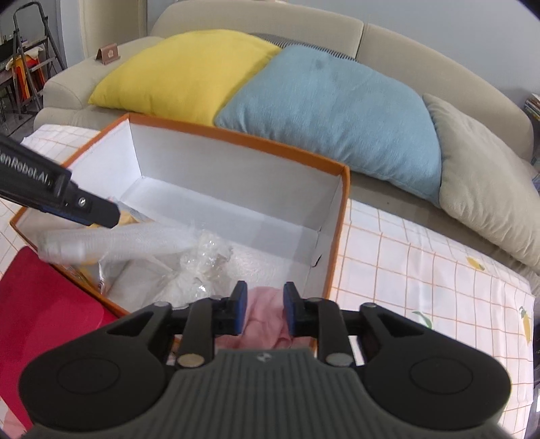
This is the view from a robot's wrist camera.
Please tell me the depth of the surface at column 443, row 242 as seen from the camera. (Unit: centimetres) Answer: 35.4
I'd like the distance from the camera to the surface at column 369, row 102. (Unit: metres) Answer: 0.398
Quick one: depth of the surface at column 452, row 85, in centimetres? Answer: 69.0
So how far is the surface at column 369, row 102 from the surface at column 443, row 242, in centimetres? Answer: 28.1
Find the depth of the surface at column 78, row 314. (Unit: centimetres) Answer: 12.2
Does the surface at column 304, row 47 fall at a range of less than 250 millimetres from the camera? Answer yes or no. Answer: no
